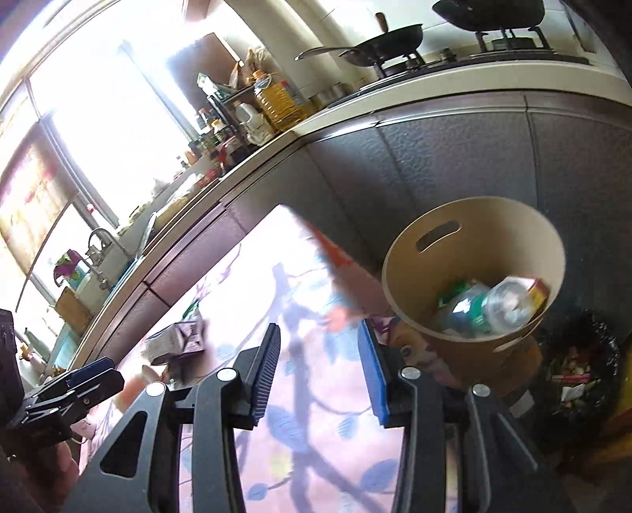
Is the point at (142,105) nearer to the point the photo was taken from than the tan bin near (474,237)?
No.
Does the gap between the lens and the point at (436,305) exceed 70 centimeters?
No.
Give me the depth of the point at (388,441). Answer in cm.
11.6 centimeters.
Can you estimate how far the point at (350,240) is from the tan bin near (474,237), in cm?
76.7 centimeters.
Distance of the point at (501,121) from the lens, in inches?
10.6 inches.
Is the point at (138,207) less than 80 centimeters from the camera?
No.
